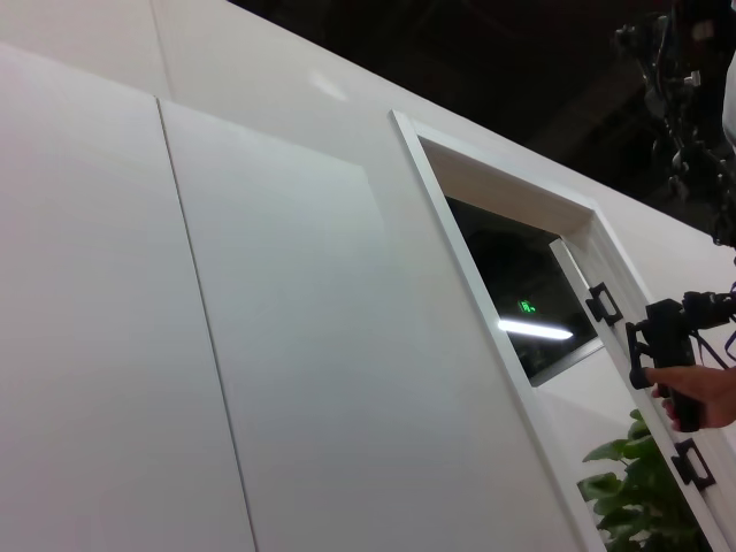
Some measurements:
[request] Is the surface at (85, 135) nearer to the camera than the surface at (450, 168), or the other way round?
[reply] surface at (85, 135)
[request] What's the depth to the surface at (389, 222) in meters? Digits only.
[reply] 1.30
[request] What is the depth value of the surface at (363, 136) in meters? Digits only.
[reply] 1.42
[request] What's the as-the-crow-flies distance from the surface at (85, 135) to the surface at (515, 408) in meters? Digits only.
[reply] 0.84
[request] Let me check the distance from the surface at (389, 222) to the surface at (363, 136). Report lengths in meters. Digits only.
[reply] 0.22
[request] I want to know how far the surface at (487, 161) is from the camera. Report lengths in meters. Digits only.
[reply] 1.86
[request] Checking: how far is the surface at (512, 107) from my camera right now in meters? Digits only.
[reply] 3.97
